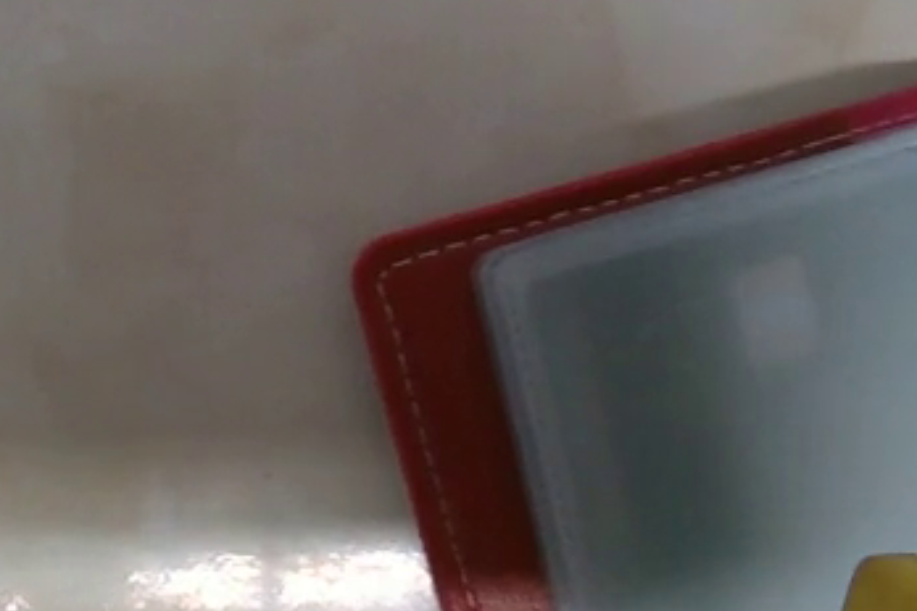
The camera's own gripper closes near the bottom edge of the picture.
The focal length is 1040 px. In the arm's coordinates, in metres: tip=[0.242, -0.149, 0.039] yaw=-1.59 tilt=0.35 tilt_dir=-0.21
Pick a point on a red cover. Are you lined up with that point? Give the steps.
Red cover: pixel (415, 280)
Spot straight below the gripper: (308, 481)
Error right in the picture ≈ 0.013 m
Error up in the picture ≈ 0.024 m
Picture right, in the arm's axes = (cos(yaw), sin(yaw)) = (cos(-1.59), sin(-1.59)) = (-0.019, -1.000)
Picture up, in the arm's axes = (-sin(yaw), cos(yaw)) = (1.000, -0.019)
Move = error right × picture right + error up × picture up = 0.013 × (-0.019, -1.000) + 0.024 × (1.000, -0.019) = (0.024, -0.013) m
Goal = tip + move = (0.242, -0.149) + (0.024, -0.013) = (0.266, -0.162) m
Length of the move = √(0.024² + (-0.013)²) = 0.027 m
Lined up (within 0.02 m)? 0.027 ≥ 0.02, so no
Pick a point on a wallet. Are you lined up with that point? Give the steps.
Wallet: pixel (689, 383)
Spot straight below the gripper: (308, 481)
Error right in the picture ≈ 0.045 m
Error up in the picture ≈ 0.012 m
Picture right, in the arm's axes = (cos(yaw), sin(yaw)) = (cos(-1.59), sin(-1.59)) = (-0.019, -1.000)
Picture up, in the arm's axes = (-sin(yaw), cos(yaw)) = (1.000, -0.019)
Move = error right × picture right + error up × picture up = 0.045 × (-0.019, -1.000) + 0.012 × (1.000, -0.019) = (0.011, -0.045) m
Goal = tip + move = (0.242, -0.149) + (0.011, -0.045) = (0.253, -0.194) m
Length of the move = √(0.011² + (-0.045)²) = 0.046 m
Lined up (within 0.02 m)? 0.046 ≥ 0.02, so no
